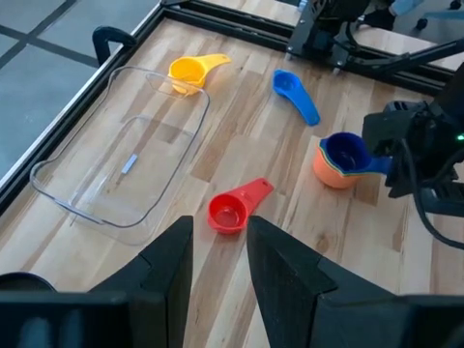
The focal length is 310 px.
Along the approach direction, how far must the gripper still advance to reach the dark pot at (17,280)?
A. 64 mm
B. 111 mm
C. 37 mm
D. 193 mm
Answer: D. 193 mm
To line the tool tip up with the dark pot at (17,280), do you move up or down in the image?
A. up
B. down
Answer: B. down
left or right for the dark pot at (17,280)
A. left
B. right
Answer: A. left
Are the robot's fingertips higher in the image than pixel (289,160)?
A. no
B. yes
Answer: A. no
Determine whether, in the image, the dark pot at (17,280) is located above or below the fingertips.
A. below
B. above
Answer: A. below
